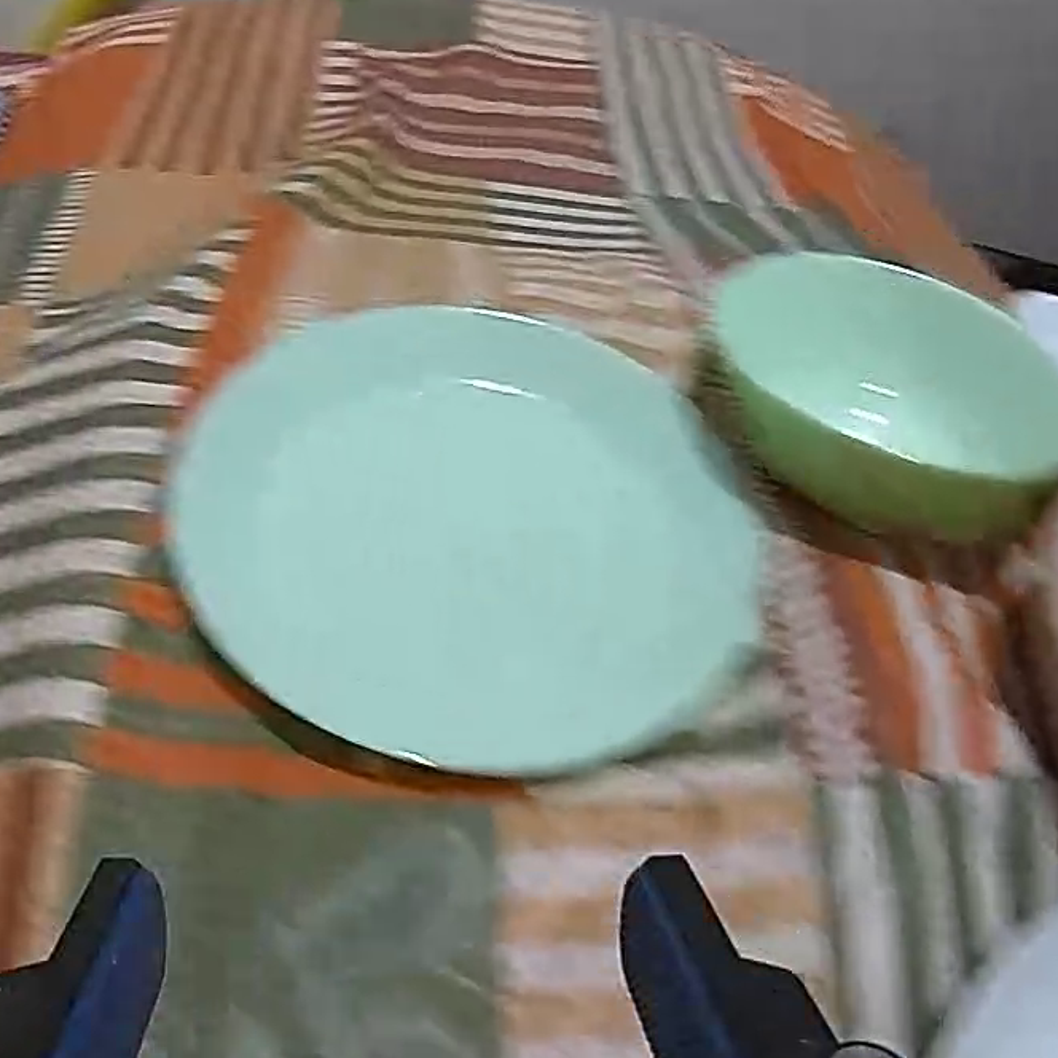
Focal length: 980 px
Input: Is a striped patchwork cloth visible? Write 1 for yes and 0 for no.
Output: 1
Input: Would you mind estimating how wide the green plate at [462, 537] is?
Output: 182 millimeters
